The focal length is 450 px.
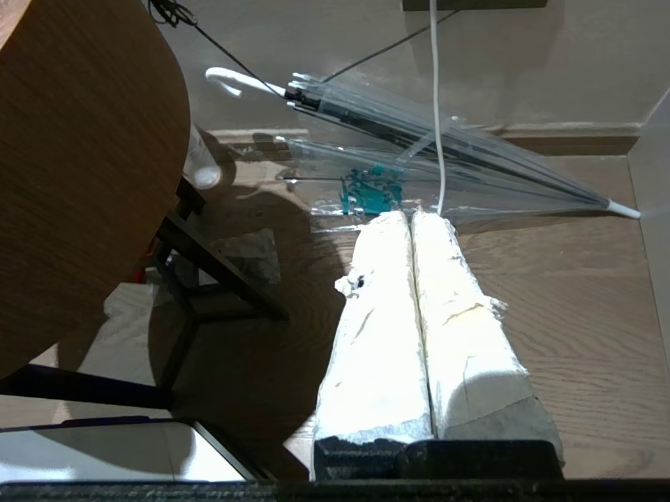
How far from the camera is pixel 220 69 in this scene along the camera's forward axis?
0.642 metres

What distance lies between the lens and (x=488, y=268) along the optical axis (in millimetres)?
729

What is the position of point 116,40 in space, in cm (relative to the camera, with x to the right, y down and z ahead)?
(-13.1, -12.7, 27.9)

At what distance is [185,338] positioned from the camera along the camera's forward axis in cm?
72.9

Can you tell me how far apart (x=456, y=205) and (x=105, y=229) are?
0.554 meters

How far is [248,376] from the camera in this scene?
74.3cm

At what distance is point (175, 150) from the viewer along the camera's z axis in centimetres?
34.4

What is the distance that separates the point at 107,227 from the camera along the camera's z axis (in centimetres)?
29.8

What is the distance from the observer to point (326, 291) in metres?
0.759

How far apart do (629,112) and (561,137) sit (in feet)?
0.346

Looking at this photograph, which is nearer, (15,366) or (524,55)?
(15,366)

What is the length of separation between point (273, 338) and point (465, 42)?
0.530 meters

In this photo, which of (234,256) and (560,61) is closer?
(560,61)

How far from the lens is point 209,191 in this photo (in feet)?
2.745

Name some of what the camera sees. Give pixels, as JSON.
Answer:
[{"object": "clear folded umbrella", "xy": [424, 139]}]

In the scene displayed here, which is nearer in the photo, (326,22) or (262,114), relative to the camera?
(326,22)

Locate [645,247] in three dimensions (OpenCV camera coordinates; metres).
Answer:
(0.506, -0.006, 0.690)

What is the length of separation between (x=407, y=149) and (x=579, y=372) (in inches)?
17.24
